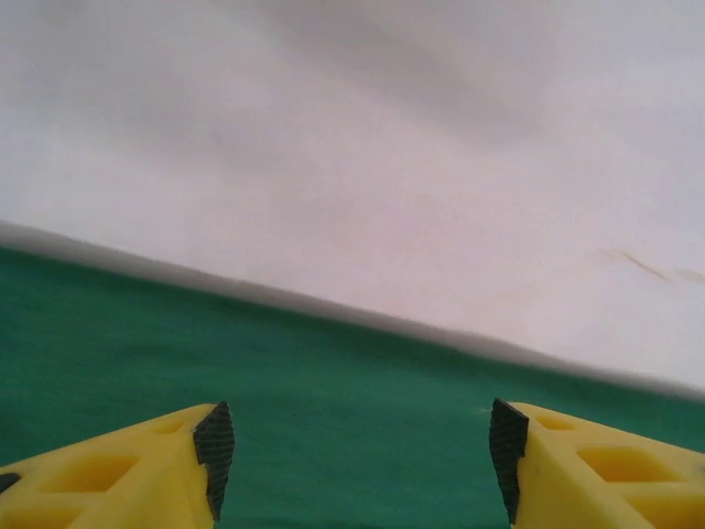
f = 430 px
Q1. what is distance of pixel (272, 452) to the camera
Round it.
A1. The range from the camera to pixel (272, 452) is 18 cm.

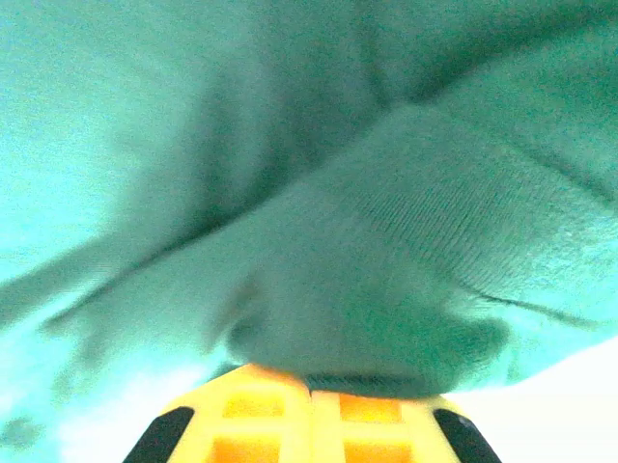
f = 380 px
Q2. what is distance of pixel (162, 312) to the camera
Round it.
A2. The range from the camera to pixel (162, 312) is 11 cm.

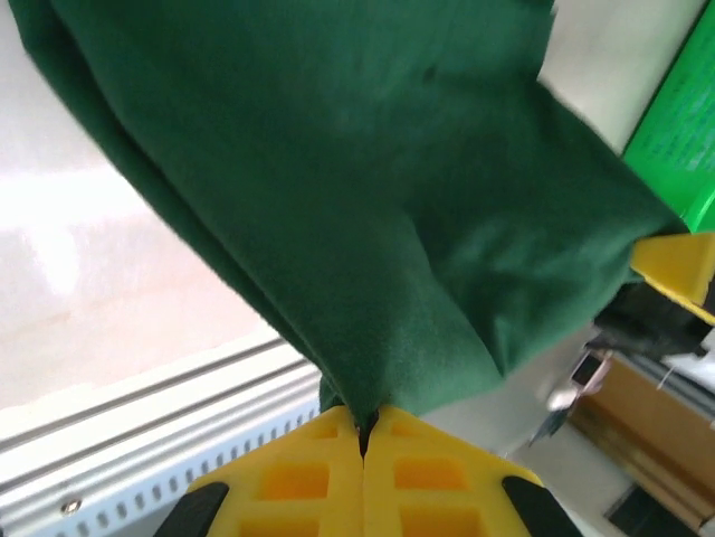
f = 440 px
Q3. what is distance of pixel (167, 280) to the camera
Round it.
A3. The range from the camera to pixel (167, 280) is 22 cm.

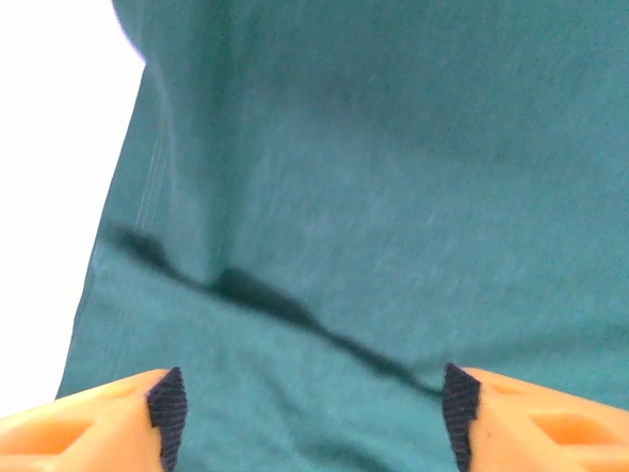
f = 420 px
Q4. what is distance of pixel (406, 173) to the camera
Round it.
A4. The range from the camera to pixel (406, 173) is 16 cm.

